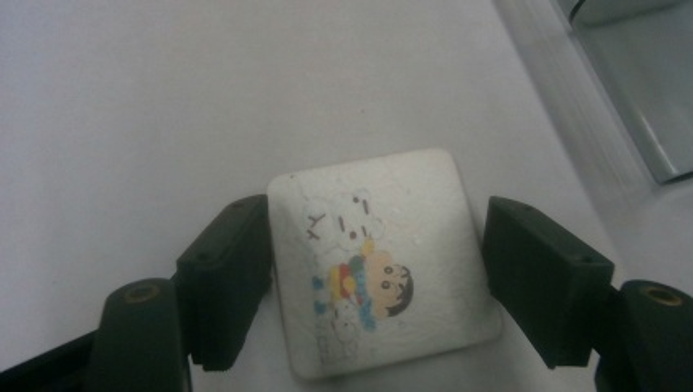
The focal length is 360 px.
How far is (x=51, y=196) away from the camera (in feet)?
0.371

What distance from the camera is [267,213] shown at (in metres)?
0.089

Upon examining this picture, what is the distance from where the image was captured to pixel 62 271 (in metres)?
0.107

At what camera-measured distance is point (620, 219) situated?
4.36 inches

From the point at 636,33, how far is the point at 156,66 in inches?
6.72

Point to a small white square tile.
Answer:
(384, 213)

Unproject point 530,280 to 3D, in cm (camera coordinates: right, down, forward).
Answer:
(3.8, 1.7, 7.3)

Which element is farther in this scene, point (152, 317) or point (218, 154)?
point (218, 154)

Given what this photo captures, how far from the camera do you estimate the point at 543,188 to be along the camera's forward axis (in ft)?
0.371

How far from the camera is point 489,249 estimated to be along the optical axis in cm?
8.7

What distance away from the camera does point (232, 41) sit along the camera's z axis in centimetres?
12.8

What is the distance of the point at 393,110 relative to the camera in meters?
0.121

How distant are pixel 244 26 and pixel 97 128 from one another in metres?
0.062

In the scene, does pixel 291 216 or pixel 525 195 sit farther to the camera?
pixel 525 195

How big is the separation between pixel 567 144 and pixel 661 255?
0.141 feet

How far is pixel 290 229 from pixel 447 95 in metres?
0.072

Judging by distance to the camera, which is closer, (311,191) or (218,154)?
(311,191)

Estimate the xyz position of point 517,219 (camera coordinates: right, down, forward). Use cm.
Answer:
(3.7, 0.5, 7.7)
